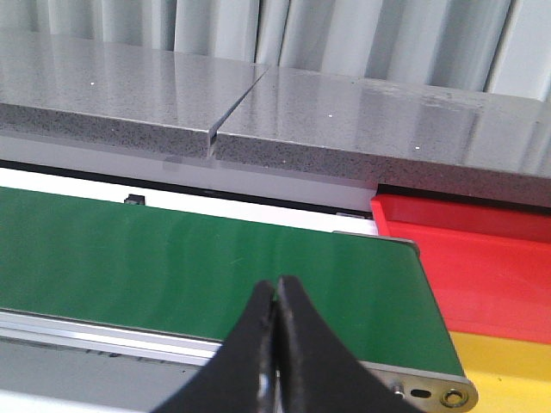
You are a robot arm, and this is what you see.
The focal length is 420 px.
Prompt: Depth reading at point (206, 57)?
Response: 106.9 centimeters.

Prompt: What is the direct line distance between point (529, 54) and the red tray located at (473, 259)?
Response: 76.3 centimeters.

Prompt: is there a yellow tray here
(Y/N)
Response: Y.

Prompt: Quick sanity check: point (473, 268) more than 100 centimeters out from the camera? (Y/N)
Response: N.

